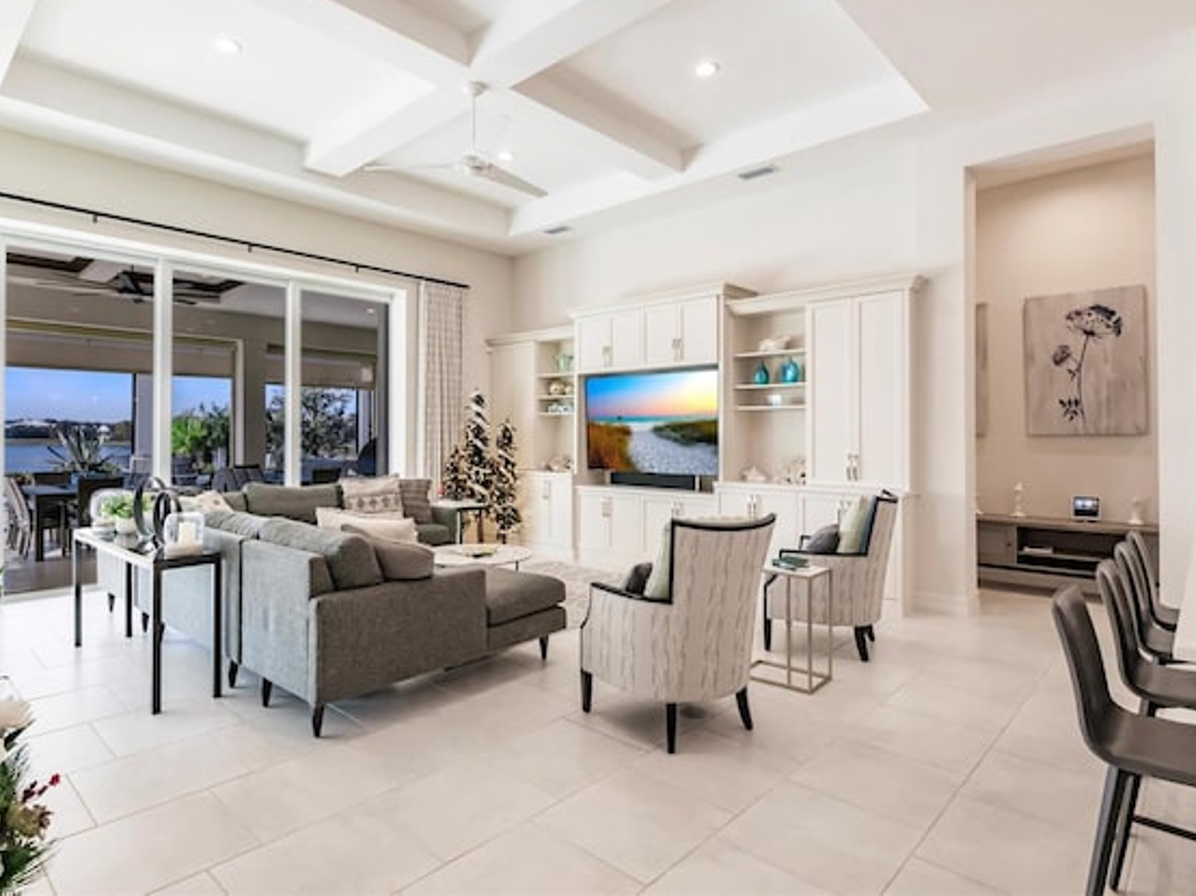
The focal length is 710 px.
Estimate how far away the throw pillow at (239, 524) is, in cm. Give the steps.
Edges: (204, 513), (261, 528)
True size ~ 31.0 cm
Size in pixels = sqrt((261 - 204)**2 + (528 - 513)**2) = 59 px
Distance = focal length * true size / size in pixels = 710 * 31.0 / 59 = 373.1 cm
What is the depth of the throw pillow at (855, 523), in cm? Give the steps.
Edges: (862, 495), (850, 554)
True size ~ 35.0 cm
Size in pixels = sqrt((862 - 850)**2 + (554 - 495)**2) = 60 px
Distance = focal length * true size / size in pixels = 710 * 35.0 / 60 = 414.2 cm
